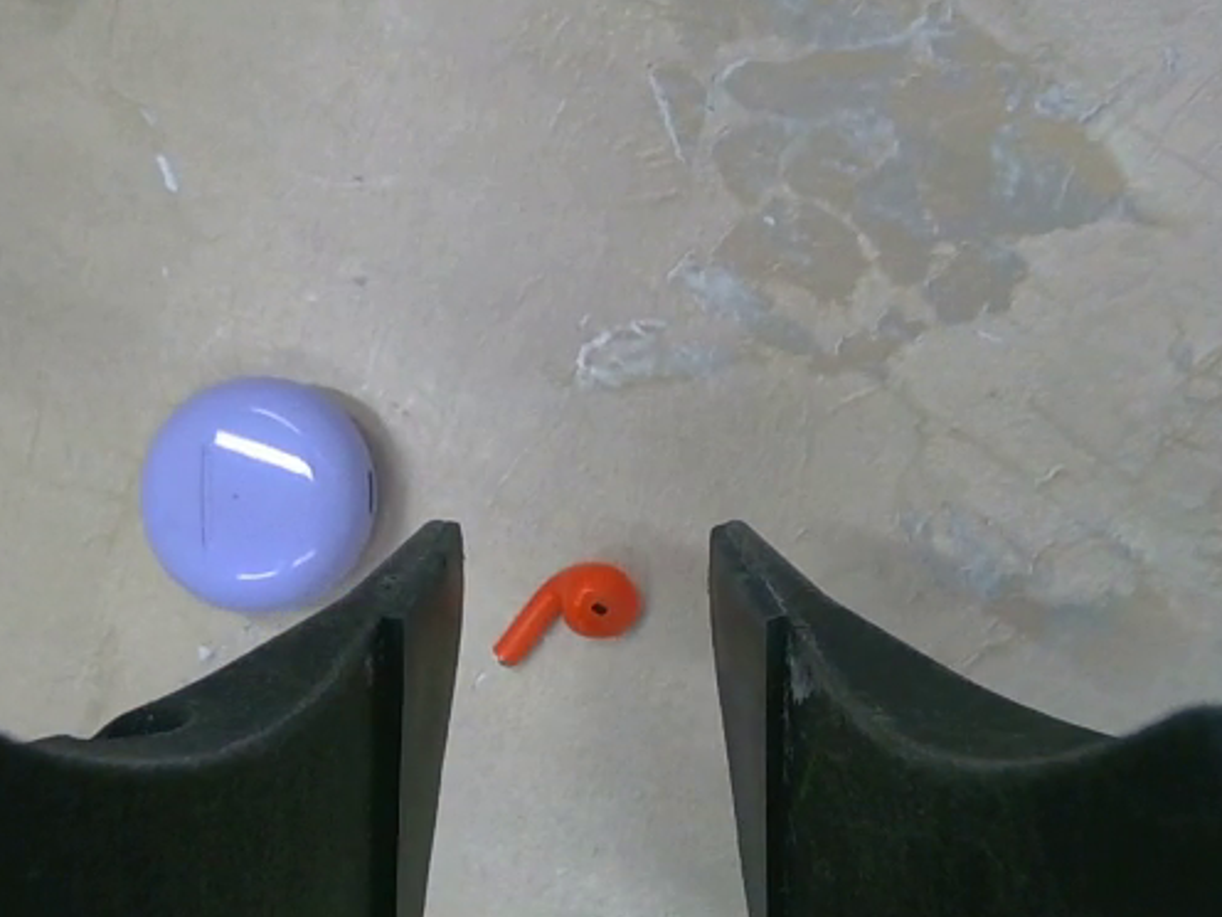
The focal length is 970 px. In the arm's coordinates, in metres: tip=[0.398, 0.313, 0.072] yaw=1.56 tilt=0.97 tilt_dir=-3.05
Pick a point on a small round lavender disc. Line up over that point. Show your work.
Small round lavender disc: pixel (257, 496)
Going straight down, the gripper lands at: (626, 536)
Gap right in the picture ≈ -0.072 m
Gap up in the picture ≈ 0.008 m
Picture right, in the arm's axes = (cos(yaw), sin(yaw)) = (cos(1.56), sin(1.56)) = (0.011, 1.000)
Picture up, in the arm's axes = (-sin(yaw), cos(yaw)) = (-1.000, 0.011)
Move = gap right · picture right + gap up · picture up = -0.072 · (0.011, 1.000) + 0.008 · (-1.000, 0.011) = (-0.009, -0.072) m
Goal = tip + move = (0.398, 0.313) + (-0.009, -0.072) = (0.389, 0.241) m
Length of the move = √((-0.009)² + (-0.072)²) = 0.073 m
Lined up already (within 0.02 m)? 0.073 ≥ 0.02, so no
